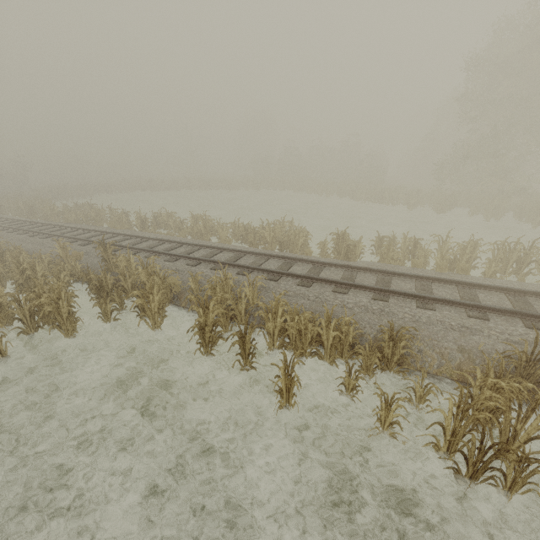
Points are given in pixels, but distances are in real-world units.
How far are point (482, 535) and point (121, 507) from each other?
18.1 feet

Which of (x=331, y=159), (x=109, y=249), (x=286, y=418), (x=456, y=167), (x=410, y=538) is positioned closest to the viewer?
(x=410, y=538)

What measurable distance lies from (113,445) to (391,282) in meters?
8.87

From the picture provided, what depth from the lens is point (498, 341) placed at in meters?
6.57

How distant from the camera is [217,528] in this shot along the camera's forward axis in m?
4.10

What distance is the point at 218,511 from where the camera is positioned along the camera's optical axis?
429cm

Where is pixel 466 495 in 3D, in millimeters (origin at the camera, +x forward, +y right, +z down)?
(4328, 3145, 3618)

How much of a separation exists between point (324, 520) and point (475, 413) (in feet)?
9.53

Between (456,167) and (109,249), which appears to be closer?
(109,249)

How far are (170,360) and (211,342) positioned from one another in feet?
5.07

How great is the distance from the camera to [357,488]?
4551mm

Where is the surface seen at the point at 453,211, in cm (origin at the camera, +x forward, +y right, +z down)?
(2420, 1645, -526)

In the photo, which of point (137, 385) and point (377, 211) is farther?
point (377, 211)

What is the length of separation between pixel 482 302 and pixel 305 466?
6.90 m

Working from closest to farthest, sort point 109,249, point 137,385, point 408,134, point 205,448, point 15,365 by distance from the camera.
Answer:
point 205,448, point 137,385, point 15,365, point 109,249, point 408,134

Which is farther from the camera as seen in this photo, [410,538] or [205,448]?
[205,448]

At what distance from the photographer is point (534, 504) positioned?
429cm

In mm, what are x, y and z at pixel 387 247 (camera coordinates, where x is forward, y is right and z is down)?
(11523, 5023, -954)

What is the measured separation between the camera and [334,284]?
358 inches

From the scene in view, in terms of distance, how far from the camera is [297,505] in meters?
4.34

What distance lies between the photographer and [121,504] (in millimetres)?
4398

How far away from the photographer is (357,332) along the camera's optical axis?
653cm
